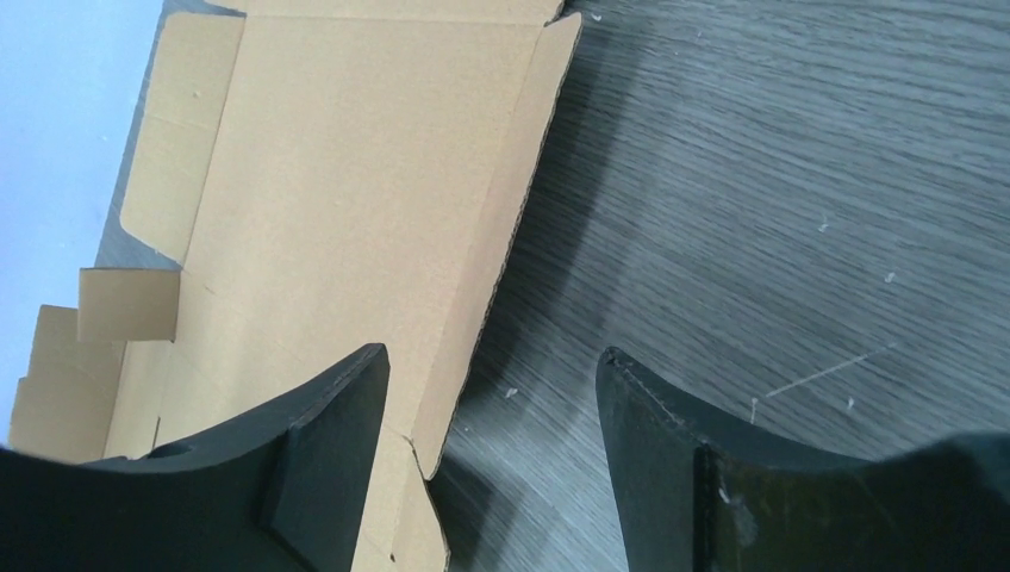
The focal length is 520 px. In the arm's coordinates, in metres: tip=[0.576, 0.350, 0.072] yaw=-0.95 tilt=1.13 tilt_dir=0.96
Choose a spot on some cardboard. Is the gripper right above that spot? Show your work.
Cardboard: at (348, 116)
Spot straight below the gripper: (565, 357)
Gap right in the picture ~ -0.123 m
Gap up in the picture ~ 0.129 m
Picture right, in the arm's axes = (cos(yaw), sin(yaw)) = (cos(-0.95), sin(-0.95)) = (0.582, -0.813)
Picture up, in the arm's axes = (-sin(yaw), cos(yaw)) = (0.813, 0.582)
Move = gap right * picture right + gap up * picture up = -0.123 * (0.582, -0.813) + 0.129 * (0.813, 0.582) = (0.033, 0.175) m
New position = tip + move = (0.576, 0.350) + (0.033, 0.175) = (0.609, 0.525) m
Distance to move = sqrt(0.033**2 + 0.175**2) = 0.178 m
Lined up (within 0.02 m)? 0.178 >= 0.02, so no
